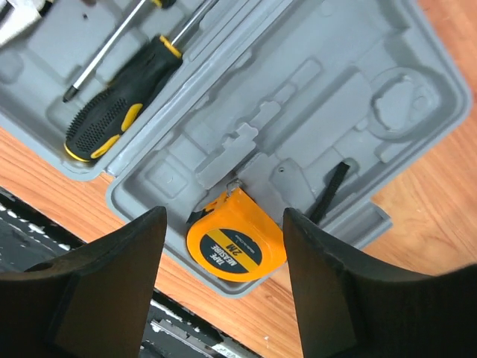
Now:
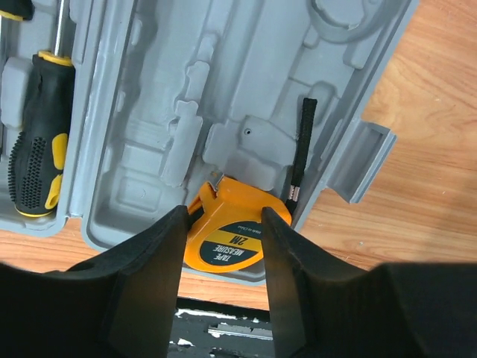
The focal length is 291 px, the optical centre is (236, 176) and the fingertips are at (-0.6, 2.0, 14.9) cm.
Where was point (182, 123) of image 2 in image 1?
[238, 141]
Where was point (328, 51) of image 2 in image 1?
[367, 139]
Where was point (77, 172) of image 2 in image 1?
[134, 139]
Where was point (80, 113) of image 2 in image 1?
[167, 96]
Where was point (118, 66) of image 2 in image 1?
[218, 77]
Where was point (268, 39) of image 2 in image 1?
[332, 111]
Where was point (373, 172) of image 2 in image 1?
[364, 244]
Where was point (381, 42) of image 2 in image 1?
[406, 152]
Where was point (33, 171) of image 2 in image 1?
[103, 122]
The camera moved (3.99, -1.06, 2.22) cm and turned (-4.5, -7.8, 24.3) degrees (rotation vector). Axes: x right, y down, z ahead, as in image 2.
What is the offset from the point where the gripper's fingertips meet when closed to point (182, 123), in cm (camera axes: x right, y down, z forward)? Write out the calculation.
Match in image 1: (238, 141)
Lens distortion: small
With the camera's turn undone = (238, 141) rotated by (4.5, 7.8, -24.3) degrees = (257, 112)
Disparity in x = 257 − 182 = 75 px
Pixels from centre = 257 − 236 = 21 px
Depth = (focal length × move right − pixels from centre × move ahead) ÷ disparity = (291 × 3.99 − 21 × 2.22) ÷ 75 = (1161.09 − 46.62) ÷ 75 = 1114.47 ÷ 75 = 14.9 cm
Right of the camera = (x − centre x) × depth ÷ focal length = (182 − 236) × 14.9 ÷ 291 = -2.8 cm
Down from the camera = (y − centre y) × depth ÷ focal length = (123 − 176) × 14.9 ÷ 291 = -2.7 cm
Offset = (right, down, depth) − fingertips = (-2.8, -2.7, 14.9) − (-0.6, 2.0, 14.9) = (-2.2, -4.7, 0.0) cm
Between the fingers? no
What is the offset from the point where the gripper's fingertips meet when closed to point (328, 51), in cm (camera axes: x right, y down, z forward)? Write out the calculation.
Match in image 1: (367, 139)
Lens distortion: small
With the camera's turn undone = (367, 139) rotated by (4.5, 7.8, -24.3) degrees = (385, 48)
Disparity in x = 385 − 328 = 57 px
Pixels from centre = 385 − 236 = 149 px
Depth = (focal length × move right − pixels from centre × move ahead) ÷ disparity = (291 × 3.99 − 149 × 2.22) ÷ 57 = (1161.09 − 330.78) ÷ 57 = 830.31 ÷ 57 = 14.6 cm
Right of the camera = (x − centre x) × depth ÷ focal length = (328 − 236) × 14.6 ÷ 291 = 4.6 cm
Down from the camera = (y − centre y) × depth ÷ focal length = (51 − 176) × 14.6 ÷ 291 = -6.3 cm
Offset = (right, down, depth) − fingertips = (4.6, -6.3, 14.6) − (-0.6, 2.0, 14.9) = (5.2, -8.3, -0.3) cm
Between the fingers? no
